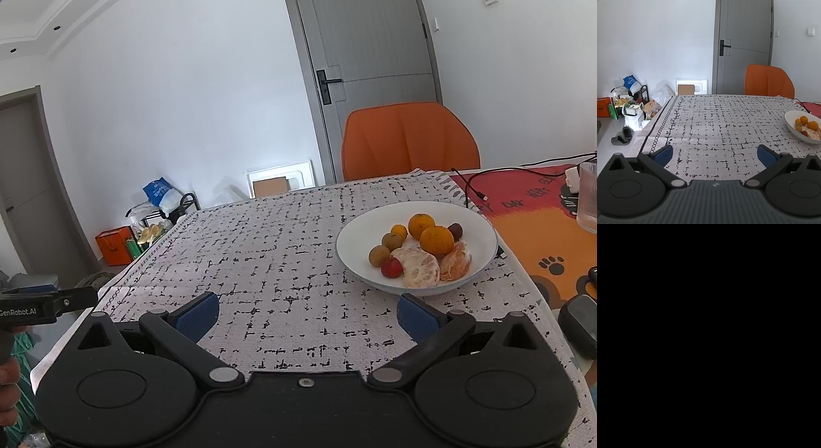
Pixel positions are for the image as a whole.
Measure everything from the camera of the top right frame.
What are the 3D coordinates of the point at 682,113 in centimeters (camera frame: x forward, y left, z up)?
(47.9, 9.9, -0.4)

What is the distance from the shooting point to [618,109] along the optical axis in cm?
173.0

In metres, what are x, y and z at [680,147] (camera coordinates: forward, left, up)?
(0.312, 0.074, -0.090)

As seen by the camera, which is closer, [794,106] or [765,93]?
[794,106]

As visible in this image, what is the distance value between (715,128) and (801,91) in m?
1.22

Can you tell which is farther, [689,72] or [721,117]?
[689,72]

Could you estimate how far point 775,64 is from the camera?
1563 millimetres

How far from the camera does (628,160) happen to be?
0.08m

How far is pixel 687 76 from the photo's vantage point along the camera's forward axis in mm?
1787

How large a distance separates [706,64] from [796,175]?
5.940 ft

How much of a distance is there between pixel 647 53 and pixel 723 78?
1196 mm

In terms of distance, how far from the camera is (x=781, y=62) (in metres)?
1.42

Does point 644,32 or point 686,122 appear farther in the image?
point 644,32

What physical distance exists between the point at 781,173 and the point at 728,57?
1.81 meters

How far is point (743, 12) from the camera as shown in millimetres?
1361

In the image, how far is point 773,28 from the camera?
4.736 feet

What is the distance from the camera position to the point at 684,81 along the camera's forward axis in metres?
1.79
